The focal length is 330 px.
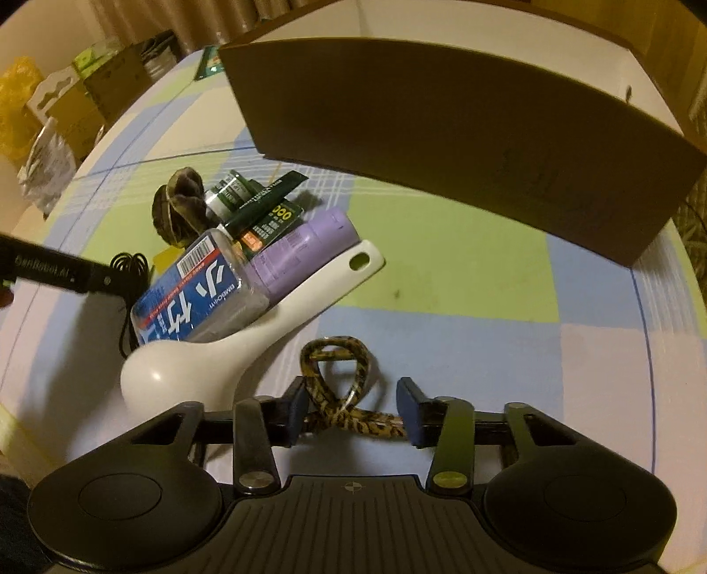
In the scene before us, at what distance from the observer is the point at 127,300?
0.195 m

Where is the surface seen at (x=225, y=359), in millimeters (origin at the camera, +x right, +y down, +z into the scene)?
(-65, 27, 162)

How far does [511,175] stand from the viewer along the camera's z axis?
168mm

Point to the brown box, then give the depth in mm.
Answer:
(464, 127), 157 mm

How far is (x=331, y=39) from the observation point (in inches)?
5.37

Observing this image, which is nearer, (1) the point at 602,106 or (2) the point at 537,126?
(1) the point at 602,106

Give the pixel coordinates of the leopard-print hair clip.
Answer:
[337, 384]

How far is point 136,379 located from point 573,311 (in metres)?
0.243

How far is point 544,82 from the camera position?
4.22 inches

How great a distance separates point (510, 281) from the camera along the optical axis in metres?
0.177

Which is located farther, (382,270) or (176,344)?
(382,270)

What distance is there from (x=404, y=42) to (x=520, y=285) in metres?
0.147

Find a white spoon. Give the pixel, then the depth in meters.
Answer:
[246, 349], 0.168 meters

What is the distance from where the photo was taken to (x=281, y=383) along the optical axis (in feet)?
0.553

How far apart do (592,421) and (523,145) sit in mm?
151

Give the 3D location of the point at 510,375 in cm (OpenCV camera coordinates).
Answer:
(8.1, 3.4, 15.2)

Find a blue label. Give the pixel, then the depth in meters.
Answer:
(198, 295), 0.161 meters

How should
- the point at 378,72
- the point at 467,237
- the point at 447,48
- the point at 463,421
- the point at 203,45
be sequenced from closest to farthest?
the point at 463,421
the point at 447,48
the point at 378,72
the point at 467,237
the point at 203,45

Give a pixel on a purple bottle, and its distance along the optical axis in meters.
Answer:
[304,251], 0.184 meters

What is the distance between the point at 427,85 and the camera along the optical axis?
143 millimetres

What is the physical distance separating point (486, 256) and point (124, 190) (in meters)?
0.360

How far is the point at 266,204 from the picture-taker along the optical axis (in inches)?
8.21
